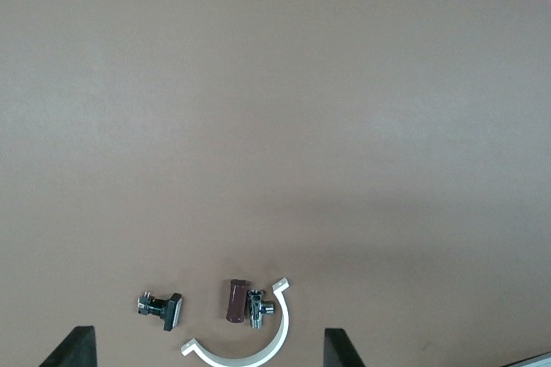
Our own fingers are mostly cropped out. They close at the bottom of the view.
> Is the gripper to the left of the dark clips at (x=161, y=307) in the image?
No
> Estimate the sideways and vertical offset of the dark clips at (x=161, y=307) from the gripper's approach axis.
10.1 centimetres left, 13.4 centimetres down
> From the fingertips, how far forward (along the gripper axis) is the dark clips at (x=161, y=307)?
41.6 centimetres
